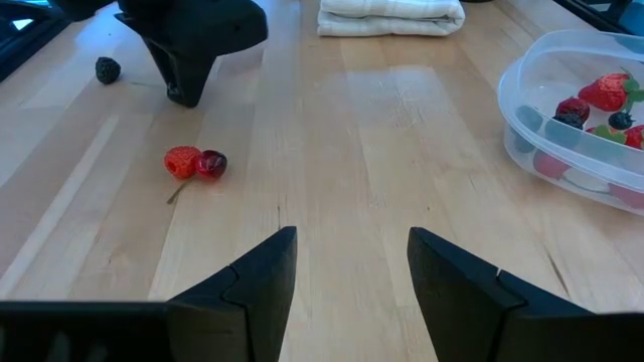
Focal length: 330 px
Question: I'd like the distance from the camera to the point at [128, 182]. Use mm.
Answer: ~244 mm

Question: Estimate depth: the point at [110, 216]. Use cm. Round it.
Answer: ~22 cm

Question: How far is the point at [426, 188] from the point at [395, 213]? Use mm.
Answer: ~33 mm

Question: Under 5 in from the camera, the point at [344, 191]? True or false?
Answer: false

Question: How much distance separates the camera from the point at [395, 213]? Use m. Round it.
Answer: ~0.22 m

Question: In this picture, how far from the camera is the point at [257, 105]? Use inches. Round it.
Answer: ~12 in

